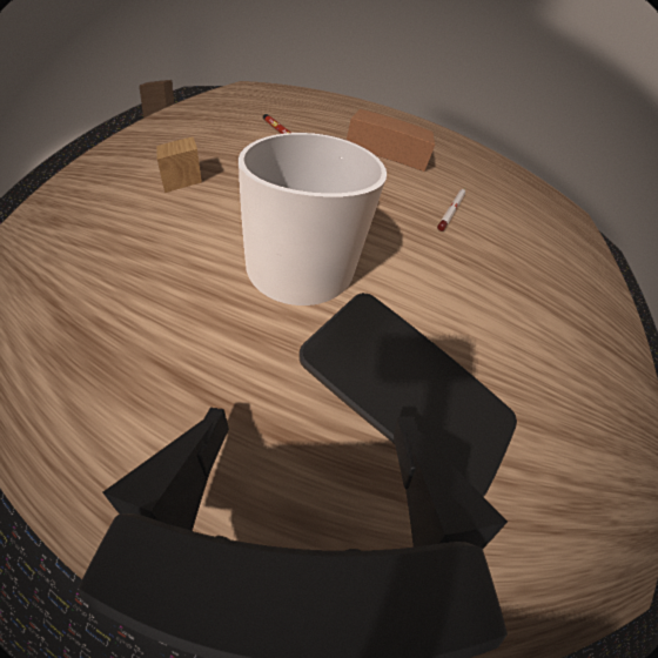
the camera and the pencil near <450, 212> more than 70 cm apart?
nope

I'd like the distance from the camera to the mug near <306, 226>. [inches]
approximately 5.3 in

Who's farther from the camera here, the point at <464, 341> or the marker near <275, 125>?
the marker near <275, 125>

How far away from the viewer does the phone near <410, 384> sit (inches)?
approximately 6.6 in

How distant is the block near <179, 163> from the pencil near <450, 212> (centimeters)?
approximately 29.4 cm

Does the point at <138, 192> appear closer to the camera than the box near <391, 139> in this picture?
yep

